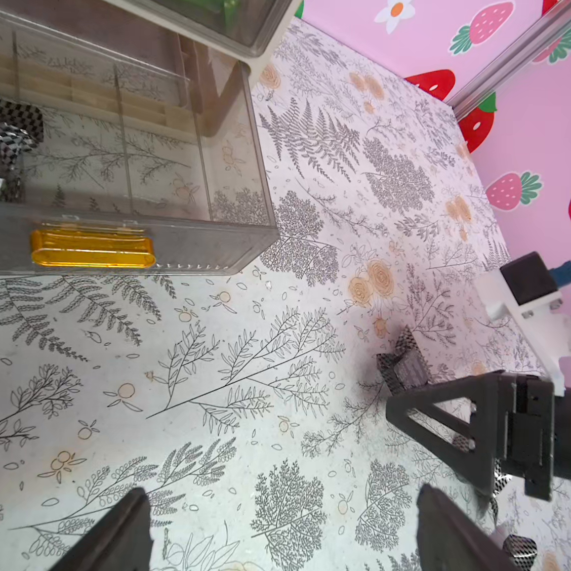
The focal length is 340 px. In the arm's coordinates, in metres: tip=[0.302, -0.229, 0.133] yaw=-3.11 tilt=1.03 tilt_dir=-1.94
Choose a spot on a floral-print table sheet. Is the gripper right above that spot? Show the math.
Floral-print table sheet: pixel (196, 389)
Where the gripper would land: (172, 490)
Error right in the image ≈ 0.008 m
Error up in the image ≈ 0.053 m
Image right, in the arm's axes = (cos(yaw), sin(yaw)) = (cos(-3.11), sin(-3.11)) = (-1.000, -0.032)
Image up, in the arm's axes = (-sin(yaw), cos(yaw)) = (0.032, -1.000)
Move = error right × image right + error up × image up = 0.008 × (-1.000, -0.032) + 0.053 × (0.032, -1.000) = (-0.006, -0.053) m
New position = tip + move = (0.302, -0.229) + (-0.006, -0.053) = (0.296, -0.282) m
Length of the move = √((-0.006)² + (-0.053)²) = 0.053 m
Lined up (within 0.02 m)? 0.053 ≥ 0.02, so no
